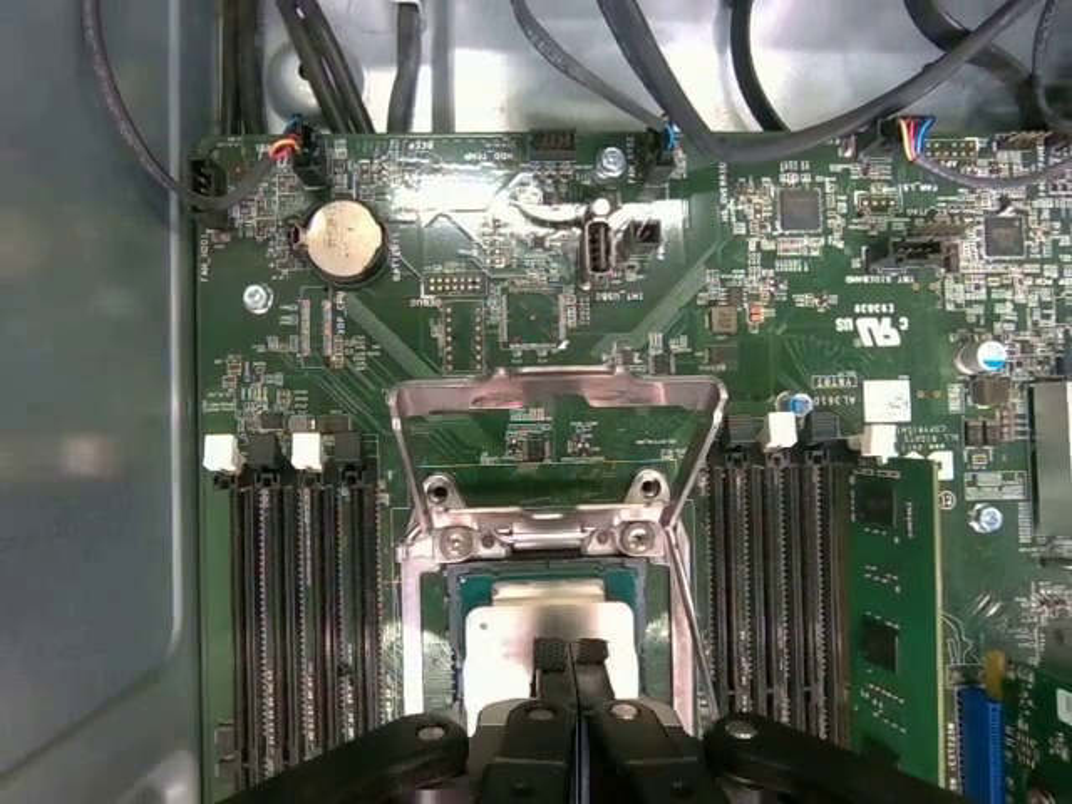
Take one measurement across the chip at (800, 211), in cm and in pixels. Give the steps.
Actual size: about 1.2 cm
Endpoints: (779, 211), (821, 211)
Apparent size = 821 - 779 = 42 px
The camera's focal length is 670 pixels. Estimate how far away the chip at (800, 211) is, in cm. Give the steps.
Depth = focal length * actual size / apparent size = 670 * 1.2 / 42 = 19.1 cm
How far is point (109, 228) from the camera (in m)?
0.14
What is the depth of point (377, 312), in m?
0.17
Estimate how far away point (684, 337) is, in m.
0.18
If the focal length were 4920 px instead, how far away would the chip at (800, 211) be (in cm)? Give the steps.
Depth = focal length * actual size / apparent size = 4920 * 1.2 / 42 = 140.6 cm
